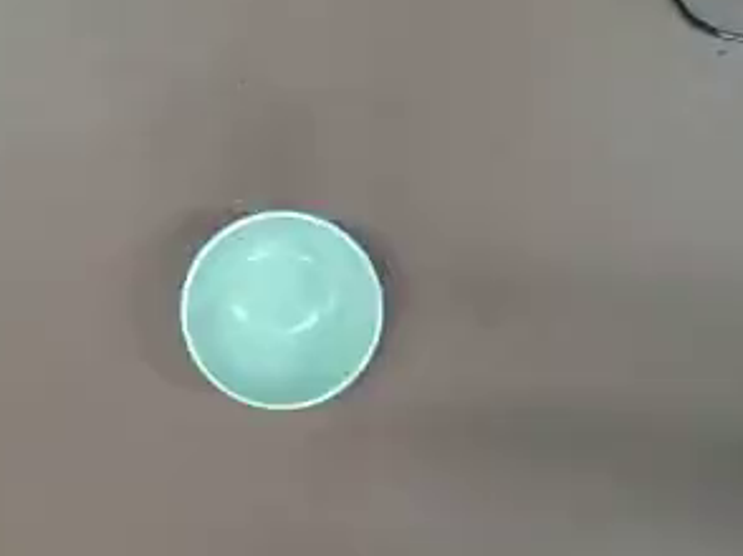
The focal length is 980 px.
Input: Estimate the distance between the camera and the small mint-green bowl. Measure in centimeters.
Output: 62.7
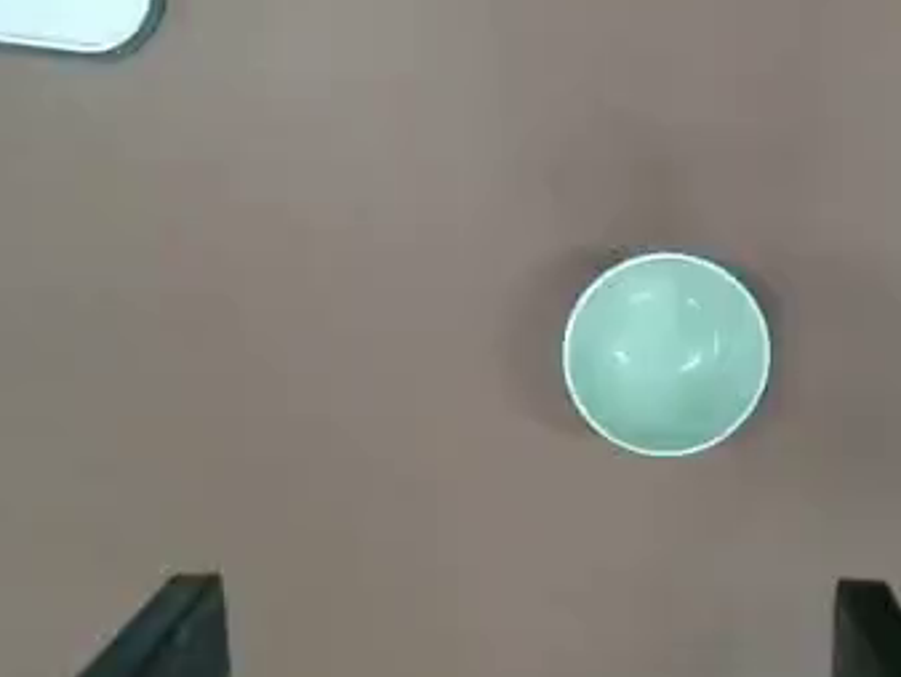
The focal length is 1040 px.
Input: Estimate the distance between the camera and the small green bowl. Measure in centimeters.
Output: 64.5
